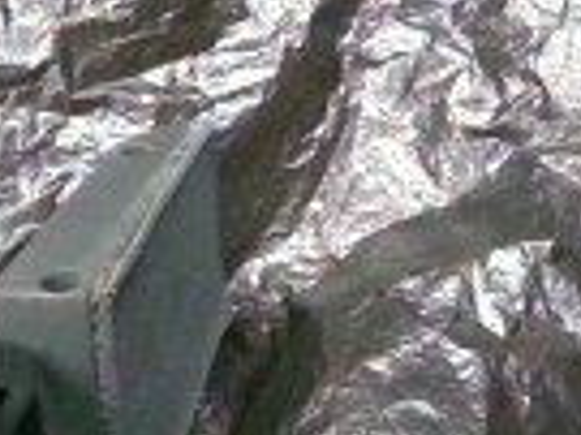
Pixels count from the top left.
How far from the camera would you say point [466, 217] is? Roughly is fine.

about 14 cm

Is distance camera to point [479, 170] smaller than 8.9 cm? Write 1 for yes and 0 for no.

0

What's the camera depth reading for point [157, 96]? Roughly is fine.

about 15 cm

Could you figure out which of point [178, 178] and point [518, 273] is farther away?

point [518, 273]

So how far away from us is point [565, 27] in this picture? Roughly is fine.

about 14 cm

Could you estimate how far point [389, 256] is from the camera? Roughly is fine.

about 14 cm

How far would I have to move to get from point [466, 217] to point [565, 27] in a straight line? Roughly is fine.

about 3 cm

